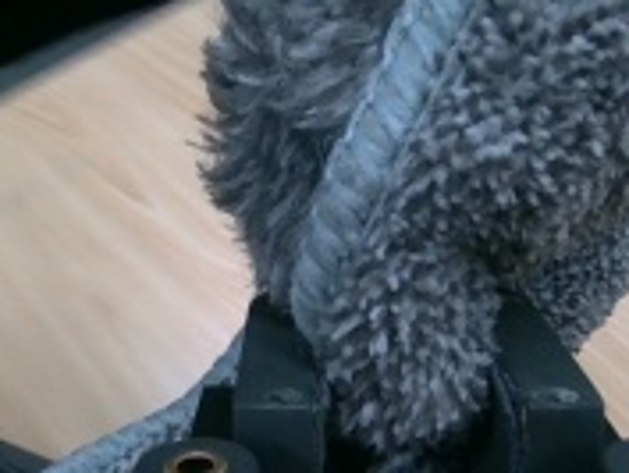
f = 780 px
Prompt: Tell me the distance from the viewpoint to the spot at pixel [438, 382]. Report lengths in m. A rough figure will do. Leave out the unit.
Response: 0.08

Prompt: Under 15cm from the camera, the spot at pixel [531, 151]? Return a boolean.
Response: true

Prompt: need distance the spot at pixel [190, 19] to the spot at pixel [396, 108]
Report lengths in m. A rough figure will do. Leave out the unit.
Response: 0.46

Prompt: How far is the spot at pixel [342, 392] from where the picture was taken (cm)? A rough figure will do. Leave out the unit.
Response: 8

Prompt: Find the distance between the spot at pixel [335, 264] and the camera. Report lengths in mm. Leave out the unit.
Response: 79

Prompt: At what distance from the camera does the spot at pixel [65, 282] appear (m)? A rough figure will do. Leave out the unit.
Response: 0.39

